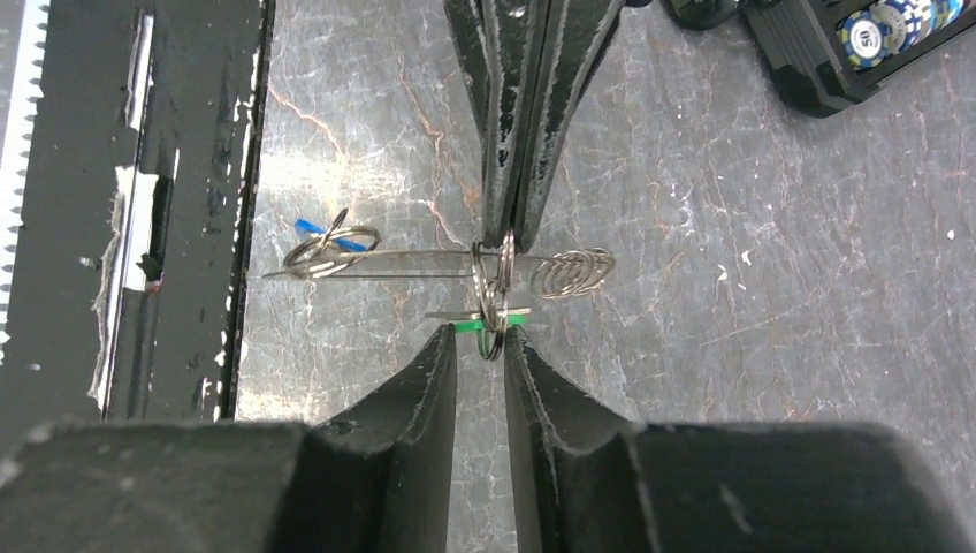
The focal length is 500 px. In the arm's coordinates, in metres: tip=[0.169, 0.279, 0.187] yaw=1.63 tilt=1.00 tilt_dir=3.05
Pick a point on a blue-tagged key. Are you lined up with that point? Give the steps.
Blue-tagged key: at (306, 227)
Where the gripper would land, going straight down: (423, 330)
Gap right in the picture ≈ -0.073 m
Gap up in the picture ≈ 0.063 m
Picture right, in the arm's axes = (cos(yaw), sin(yaw)) = (cos(1.63), sin(1.63)) = (-0.059, 0.998)
Picture up, in the arm's axes = (-sin(yaw), cos(yaw)) = (-0.998, -0.059)
Move = gap right × picture right + gap up × picture up = -0.073 × (-0.059, 0.998) + 0.063 × (-0.998, -0.059) = (-0.059, -0.077) m
Target = tip + move = (0.169, 0.279) + (-0.059, -0.077) = (0.110, 0.202) m
Distance to move = √((-0.059)² + (-0.077)²) = 0.097 m
Lined up (within 0.02 m)? 0.097 ≥ 0.02, so no
